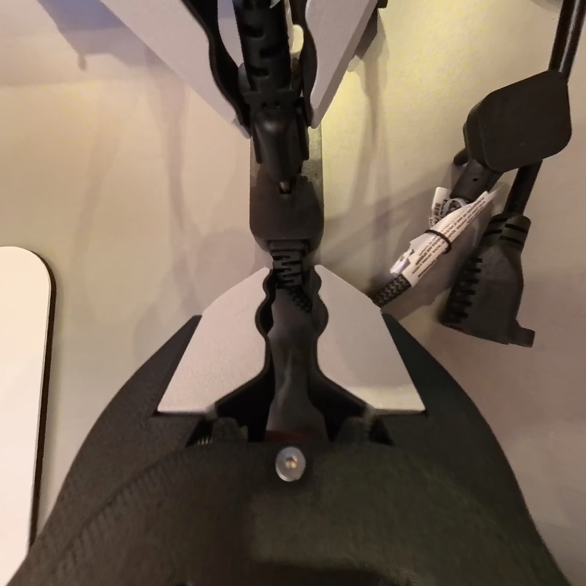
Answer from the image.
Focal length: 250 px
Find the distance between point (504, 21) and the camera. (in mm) approximately 158 mm
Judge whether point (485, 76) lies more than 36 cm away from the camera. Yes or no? no
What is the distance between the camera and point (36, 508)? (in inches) approximately 5.3 in
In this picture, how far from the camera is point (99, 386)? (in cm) approximately 14.2 cm
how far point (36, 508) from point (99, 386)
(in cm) approximately 7.0 cm
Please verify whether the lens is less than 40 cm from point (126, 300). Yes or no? yes
